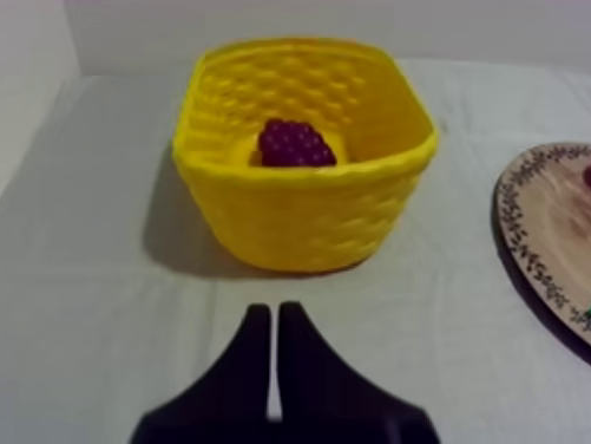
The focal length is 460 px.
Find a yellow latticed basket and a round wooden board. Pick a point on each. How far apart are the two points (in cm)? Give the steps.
Yellow latticed basket: pixel (301, 220), depth ≈ 31.0 cm
Round wooden board: pixel (573, 230), depth ≈ 37.5 cm
Gap in the image plane ≈ 28.3 cm
Depth gap = 37.5 − 31.0 = 6.5 cm
Total distance = √(gap in the image plane² + depth gap²) = √(28.3² + 6.5²) = 29.0 cm
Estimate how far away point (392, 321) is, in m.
0.330
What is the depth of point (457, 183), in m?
0.440
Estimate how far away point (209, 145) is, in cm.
42.5
